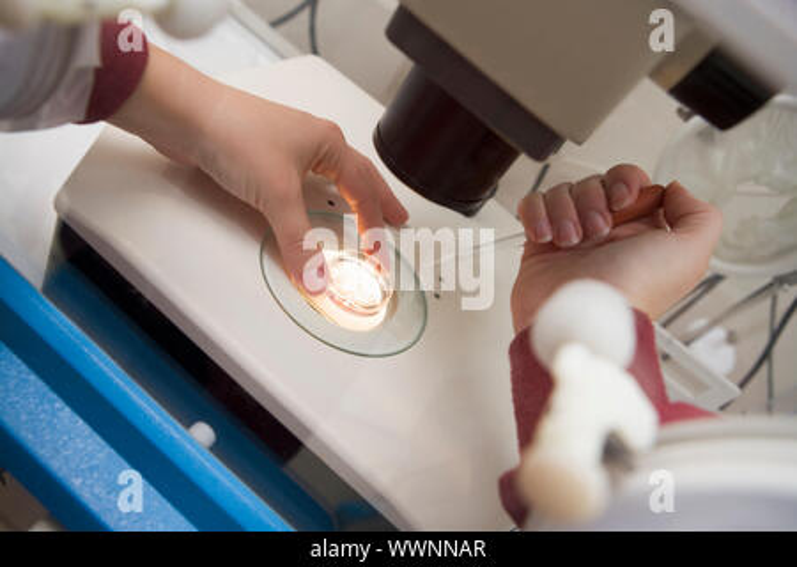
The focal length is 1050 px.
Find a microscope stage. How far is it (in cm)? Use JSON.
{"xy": [301, 380], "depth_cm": 51.4}
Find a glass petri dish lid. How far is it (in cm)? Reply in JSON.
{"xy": [351, 293], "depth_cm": 54.7}
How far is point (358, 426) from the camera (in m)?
0.51
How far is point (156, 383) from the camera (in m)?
0.53
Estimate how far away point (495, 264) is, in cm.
61.2
